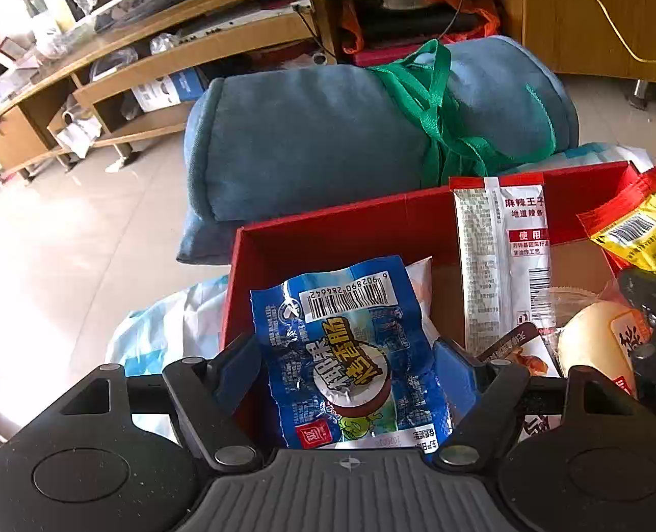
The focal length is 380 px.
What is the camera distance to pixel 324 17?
63.0 centimetres

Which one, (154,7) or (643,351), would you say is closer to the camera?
(643,351)

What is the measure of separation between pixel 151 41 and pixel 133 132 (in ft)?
0.919

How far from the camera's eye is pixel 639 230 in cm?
11.6

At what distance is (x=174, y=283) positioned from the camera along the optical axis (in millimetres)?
703

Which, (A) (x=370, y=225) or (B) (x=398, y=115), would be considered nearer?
(A) (x=370, y=225)

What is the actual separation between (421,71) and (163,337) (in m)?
0.352

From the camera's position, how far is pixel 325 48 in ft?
2.283

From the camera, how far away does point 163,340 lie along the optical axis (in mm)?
298

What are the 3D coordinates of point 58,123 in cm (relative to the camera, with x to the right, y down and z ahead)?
(-88.7, -45.2, 94.9)

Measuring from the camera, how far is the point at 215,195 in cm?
26.7

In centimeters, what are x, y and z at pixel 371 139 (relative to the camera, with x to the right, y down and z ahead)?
(3.4, -9.9, 28.4)

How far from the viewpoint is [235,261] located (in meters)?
0.235

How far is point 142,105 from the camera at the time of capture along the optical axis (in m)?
0.917

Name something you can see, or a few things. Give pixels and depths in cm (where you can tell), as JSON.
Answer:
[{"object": "red box", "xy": [331, 232], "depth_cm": 25.1}, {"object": "clear-wrapped bun", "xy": [595, 343]}, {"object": "long white-and-red sachet", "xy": [499, 262], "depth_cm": 20.5}, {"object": "tiled floor", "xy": [59, 237], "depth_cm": 94.8}, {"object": "rolled blue blanket", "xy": [331, 134], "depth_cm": 28.0}]

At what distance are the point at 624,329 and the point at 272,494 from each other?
197 mm

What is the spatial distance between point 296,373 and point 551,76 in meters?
0.349

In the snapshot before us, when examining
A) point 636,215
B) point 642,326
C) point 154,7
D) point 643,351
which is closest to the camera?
point 643,351
